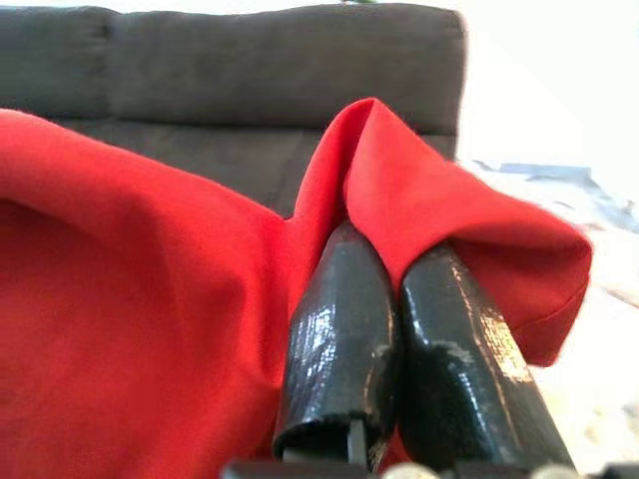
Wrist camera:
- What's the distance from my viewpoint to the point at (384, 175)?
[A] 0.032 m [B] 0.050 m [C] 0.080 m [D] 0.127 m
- C
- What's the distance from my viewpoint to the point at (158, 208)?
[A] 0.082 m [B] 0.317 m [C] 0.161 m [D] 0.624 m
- A
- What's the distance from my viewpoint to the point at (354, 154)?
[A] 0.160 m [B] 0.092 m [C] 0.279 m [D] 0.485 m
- B
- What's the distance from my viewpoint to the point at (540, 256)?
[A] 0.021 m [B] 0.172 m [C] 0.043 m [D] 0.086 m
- D
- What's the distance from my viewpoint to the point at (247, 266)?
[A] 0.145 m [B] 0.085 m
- B
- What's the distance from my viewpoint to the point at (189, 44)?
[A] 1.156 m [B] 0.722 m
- B
